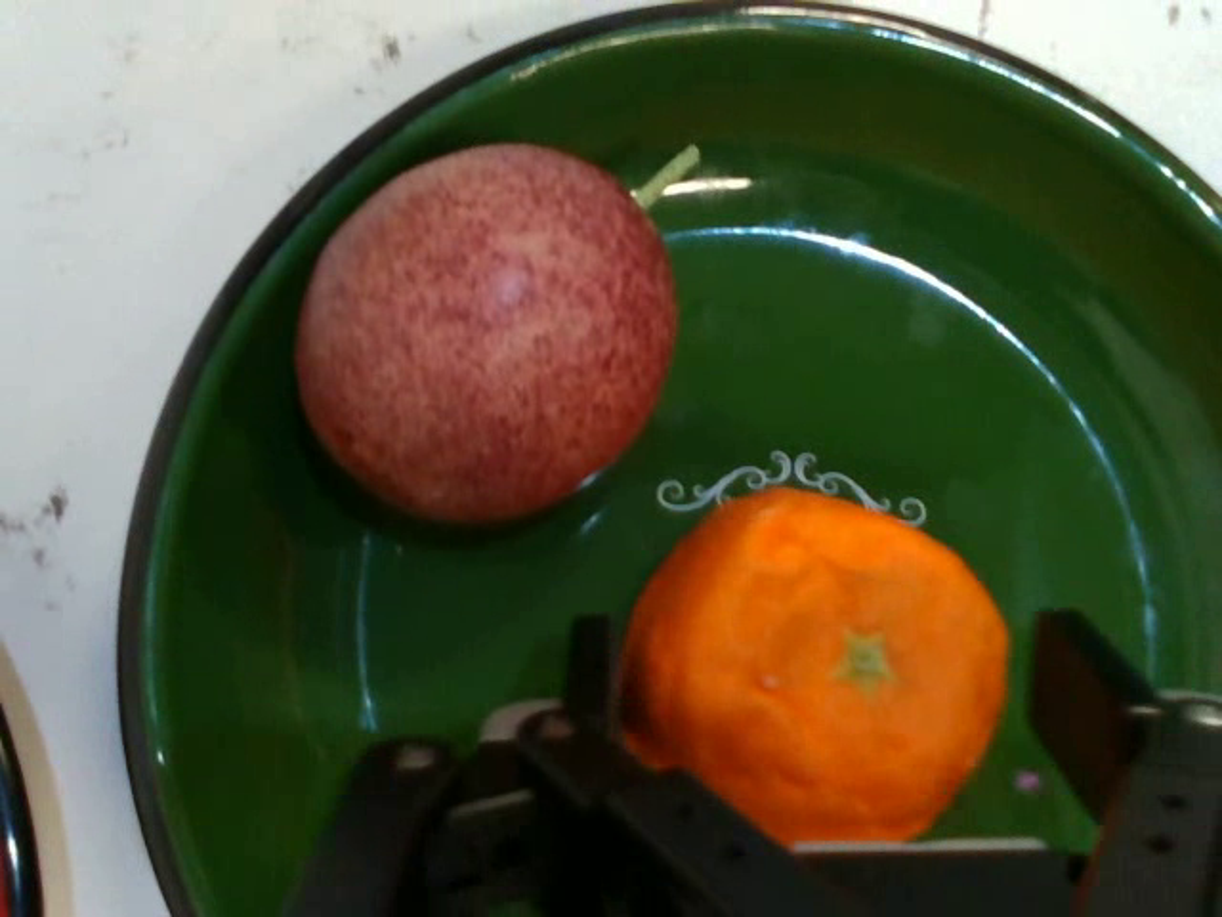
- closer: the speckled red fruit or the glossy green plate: The speckled red fruit.
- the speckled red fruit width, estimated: 6.6 centimeters.
